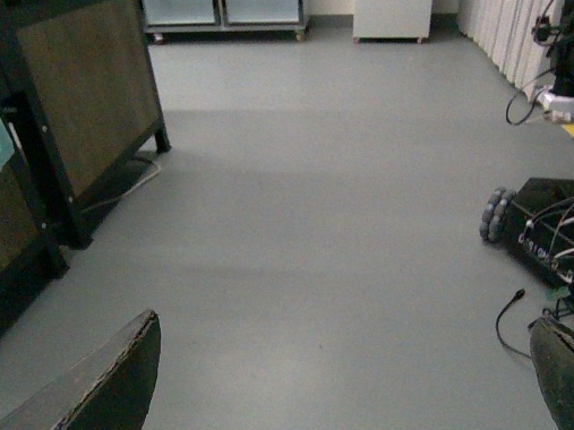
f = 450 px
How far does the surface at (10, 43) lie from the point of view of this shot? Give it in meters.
1.003 m

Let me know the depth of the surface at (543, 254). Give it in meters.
0.940 m

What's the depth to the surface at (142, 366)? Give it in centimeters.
8.9 cm

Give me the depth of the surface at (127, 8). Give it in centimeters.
150.7 cm

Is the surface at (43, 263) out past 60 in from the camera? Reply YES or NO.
NO

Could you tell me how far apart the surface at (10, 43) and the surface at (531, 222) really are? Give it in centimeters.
119.7 cm

